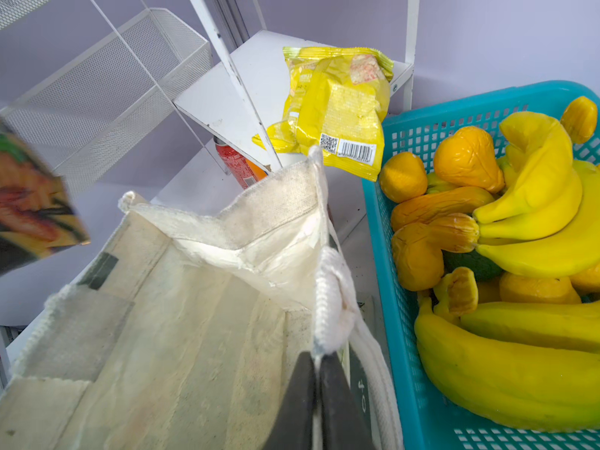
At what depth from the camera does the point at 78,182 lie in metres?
0.376

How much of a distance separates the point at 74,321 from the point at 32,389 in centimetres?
2.7

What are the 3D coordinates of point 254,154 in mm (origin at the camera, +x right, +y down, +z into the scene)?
(-49, -73, 280)

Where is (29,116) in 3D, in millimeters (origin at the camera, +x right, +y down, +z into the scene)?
(-401, -151, 395)

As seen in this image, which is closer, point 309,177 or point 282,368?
point 309,177

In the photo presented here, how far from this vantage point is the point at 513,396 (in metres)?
0.182

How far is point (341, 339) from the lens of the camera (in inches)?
3.51

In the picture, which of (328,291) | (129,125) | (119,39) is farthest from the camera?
(119,39)

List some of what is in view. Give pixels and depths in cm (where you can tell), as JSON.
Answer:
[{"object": "crumpled yellow snack packet", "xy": [337, 109], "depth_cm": 21.7}, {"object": "perforated teal basket", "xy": [399, 351], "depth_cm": 20.0}, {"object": "shelf", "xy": [227, 98]}]

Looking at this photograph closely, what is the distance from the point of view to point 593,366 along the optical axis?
16.2 cm

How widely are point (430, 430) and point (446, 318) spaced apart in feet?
0.282

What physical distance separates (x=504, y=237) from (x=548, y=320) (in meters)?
0.066

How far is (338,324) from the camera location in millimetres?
89

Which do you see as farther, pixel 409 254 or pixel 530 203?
pixel 409 254

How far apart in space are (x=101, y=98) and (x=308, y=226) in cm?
48.7

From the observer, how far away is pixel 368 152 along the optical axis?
0.213 meters

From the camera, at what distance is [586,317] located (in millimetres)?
182

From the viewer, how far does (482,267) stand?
241 mm
